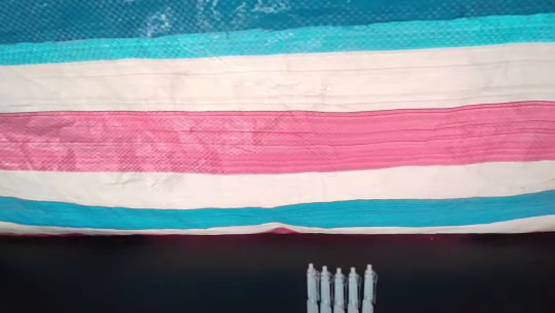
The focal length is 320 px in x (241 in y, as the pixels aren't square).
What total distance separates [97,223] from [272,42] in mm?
343

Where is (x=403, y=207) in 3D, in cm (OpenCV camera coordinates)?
(13.3, 7.1, 32.2)

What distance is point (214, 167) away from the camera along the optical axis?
0.296 meters

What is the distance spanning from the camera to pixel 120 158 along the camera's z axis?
31.9 centimetres

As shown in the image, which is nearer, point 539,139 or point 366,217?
point 539,139

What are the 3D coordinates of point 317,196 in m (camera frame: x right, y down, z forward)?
(0.040, 0.052, 0.307)

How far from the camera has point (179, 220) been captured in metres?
0.366

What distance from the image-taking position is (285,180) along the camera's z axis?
0.290 m

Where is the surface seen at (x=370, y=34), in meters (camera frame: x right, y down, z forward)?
(0.059, -0.102, 0.202)

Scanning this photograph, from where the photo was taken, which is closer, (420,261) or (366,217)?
(366,217)

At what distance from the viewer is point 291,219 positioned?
13.70 inches

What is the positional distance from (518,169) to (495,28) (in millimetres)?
166

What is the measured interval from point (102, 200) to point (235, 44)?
0.815ft

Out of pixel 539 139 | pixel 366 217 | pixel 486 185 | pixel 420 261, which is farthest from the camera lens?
pixel 420 261

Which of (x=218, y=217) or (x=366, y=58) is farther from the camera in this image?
(x=218, y=217)

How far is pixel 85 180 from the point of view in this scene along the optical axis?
331mm

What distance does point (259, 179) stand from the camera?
0.293m

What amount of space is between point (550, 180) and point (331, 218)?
0.219m

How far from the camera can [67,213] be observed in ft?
1.282

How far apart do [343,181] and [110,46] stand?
0.739 ft

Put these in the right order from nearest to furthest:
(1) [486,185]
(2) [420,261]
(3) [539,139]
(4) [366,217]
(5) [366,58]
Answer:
(5) [366,58] < (3) [539,139] < (1) [486,185] < (4) [366,217] < (2) [420,261]

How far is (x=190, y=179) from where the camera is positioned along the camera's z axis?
0.307 m

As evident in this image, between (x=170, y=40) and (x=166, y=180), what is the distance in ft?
0.522
